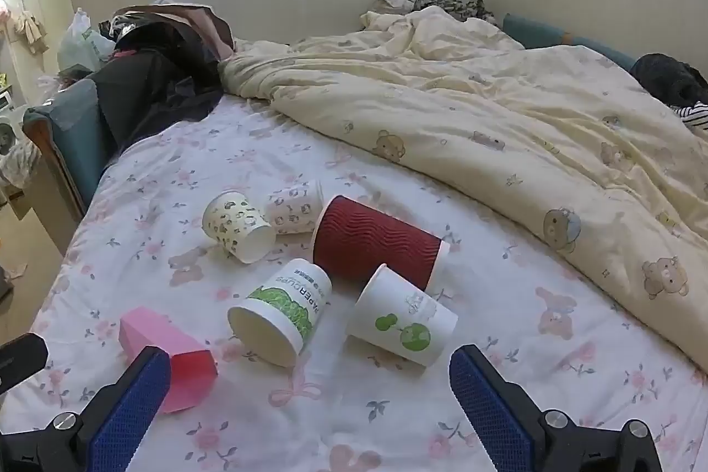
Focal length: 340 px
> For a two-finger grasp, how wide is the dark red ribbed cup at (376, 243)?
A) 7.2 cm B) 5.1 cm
A
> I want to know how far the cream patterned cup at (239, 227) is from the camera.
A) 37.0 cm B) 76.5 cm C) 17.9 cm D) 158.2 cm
A
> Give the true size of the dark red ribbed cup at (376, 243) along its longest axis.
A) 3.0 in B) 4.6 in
B
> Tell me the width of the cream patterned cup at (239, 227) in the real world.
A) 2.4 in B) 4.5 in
A
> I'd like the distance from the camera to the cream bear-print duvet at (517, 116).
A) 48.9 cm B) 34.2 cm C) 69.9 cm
A
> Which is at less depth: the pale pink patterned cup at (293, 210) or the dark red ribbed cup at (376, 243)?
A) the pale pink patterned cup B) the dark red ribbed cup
B
